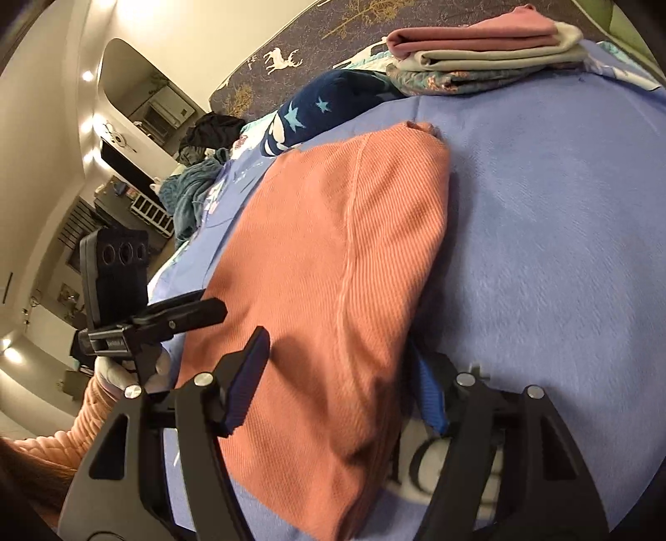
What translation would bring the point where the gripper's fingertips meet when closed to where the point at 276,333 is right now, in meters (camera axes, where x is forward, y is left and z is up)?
(0.013, 0.034, -0.005)

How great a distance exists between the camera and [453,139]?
0.172 metres

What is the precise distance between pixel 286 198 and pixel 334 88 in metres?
0.217

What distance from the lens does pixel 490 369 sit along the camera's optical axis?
8.6 centimetres

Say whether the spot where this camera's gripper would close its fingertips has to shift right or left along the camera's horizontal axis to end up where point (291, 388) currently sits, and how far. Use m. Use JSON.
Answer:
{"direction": "left", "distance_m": 0.022}

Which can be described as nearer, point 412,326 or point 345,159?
point 412,326

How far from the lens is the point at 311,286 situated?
14.5 centimetres

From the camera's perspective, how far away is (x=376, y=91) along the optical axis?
319 mm

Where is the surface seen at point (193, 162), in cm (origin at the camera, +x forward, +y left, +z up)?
(123.3, 80.4, 58.2)

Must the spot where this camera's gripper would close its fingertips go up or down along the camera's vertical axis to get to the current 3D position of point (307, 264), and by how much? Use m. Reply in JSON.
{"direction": "up", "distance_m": 0.036}

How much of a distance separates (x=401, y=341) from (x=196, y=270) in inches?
13.82

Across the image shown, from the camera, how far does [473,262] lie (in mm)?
116

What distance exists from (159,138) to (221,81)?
2147 millimetres

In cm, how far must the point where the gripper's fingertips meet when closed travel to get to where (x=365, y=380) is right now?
4.0

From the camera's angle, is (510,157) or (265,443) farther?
(510,157)

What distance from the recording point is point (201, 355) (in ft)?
0.587

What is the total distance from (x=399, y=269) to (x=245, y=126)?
131.9cm

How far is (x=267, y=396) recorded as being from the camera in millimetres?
122

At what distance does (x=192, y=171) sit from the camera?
1.001 m

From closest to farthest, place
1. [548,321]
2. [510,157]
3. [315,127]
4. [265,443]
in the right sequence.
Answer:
[548,321] < [265,443] < [510,157] < [315,127]

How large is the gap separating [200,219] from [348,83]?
2.925 feet

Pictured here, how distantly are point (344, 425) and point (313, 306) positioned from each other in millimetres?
66

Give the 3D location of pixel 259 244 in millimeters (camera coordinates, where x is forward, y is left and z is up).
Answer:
(207, 62, 16)

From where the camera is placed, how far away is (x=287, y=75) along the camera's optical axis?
0.962 m

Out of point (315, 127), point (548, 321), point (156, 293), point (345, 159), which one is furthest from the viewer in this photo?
point (156, 293)

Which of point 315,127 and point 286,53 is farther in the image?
point 286,53

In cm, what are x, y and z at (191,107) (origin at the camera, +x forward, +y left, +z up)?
(291.4, 214.4, 235.5)
